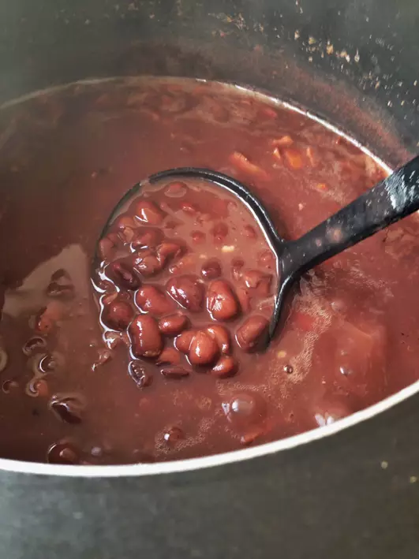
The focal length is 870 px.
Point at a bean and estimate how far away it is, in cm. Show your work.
Position in the image: (145, 337)
Edges: (140, 315), (150, 356)
Size in pixels = √((150 - 140)² + (356 - 315)²) = 42 px
Real size ≈ 1.6 cm
Depth = focal length · real size / size in pixels = 870 · 1.6 / 42 = 33.1 cm
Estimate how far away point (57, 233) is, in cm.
36.8
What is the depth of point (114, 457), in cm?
31.6
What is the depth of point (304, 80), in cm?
42.4
